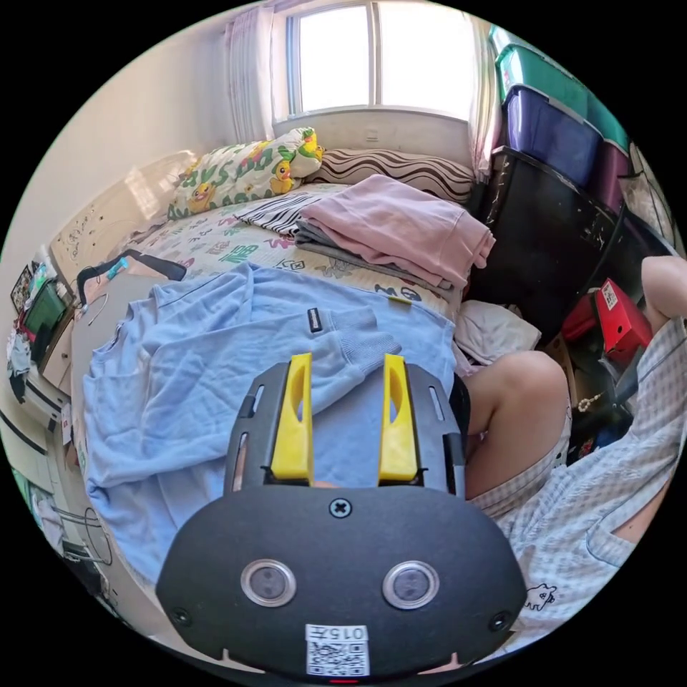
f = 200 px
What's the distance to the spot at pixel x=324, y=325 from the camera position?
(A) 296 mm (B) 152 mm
A
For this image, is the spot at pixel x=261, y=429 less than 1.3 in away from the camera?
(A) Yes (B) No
B
